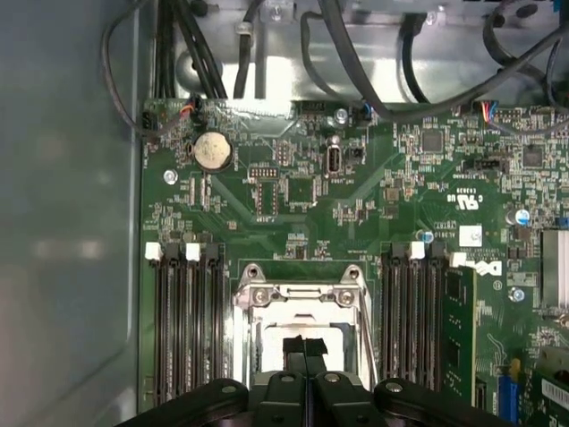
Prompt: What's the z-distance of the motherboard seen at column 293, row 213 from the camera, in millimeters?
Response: Looking through the camera, the motherboard seen at column 293, row 213 is about 199 millimeters away.

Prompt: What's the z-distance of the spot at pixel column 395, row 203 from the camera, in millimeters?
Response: Looking through the camera, the spot at pixel column 395, row 203 is about 200 millimeters away.

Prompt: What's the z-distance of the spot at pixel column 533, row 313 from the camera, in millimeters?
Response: Looking through the camera, the spot at pixel column 533, row 313 is about 199 millimeters away.

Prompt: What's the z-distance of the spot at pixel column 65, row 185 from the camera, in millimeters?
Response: Looking through the camera, the spot at pixel column 65, row 185 is about 133 millimeters away.

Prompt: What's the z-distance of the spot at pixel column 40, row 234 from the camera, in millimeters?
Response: Looking through the camera, the spot at pixel column 40, row 234 is about 119 millimeters away.

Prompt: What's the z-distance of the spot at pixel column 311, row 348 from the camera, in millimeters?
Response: Looking through the camera, the spot at pixel column 311, row 348 is about 147 millimeters away.

